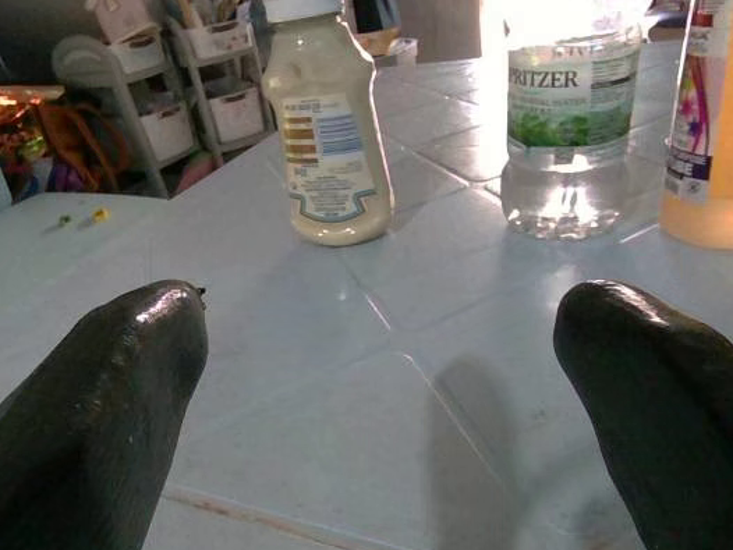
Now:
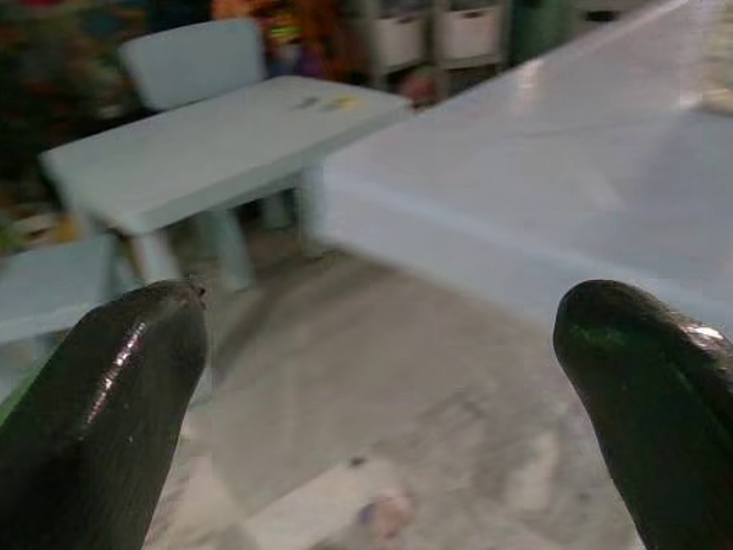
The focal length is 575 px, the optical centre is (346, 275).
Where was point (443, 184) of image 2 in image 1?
hidden
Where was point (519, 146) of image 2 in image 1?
hidden
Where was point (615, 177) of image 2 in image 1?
[239, 336]
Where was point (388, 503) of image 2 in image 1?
out of view
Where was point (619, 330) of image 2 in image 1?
on the gripper
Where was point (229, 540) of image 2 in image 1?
out of view
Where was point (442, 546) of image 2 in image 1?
out of view
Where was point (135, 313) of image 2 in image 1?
on the gripper
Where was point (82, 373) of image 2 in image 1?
on the gripper
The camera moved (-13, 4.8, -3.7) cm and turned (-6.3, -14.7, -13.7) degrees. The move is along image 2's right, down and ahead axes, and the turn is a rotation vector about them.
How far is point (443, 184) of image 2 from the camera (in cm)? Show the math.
Same point in image 1: hidden, so can't triangulate
Depth ≈ 32.6 cm
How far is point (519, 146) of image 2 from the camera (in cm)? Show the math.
Same point in image 1: hidden, so can't triangulate
Depth ≈ 36.1 cm
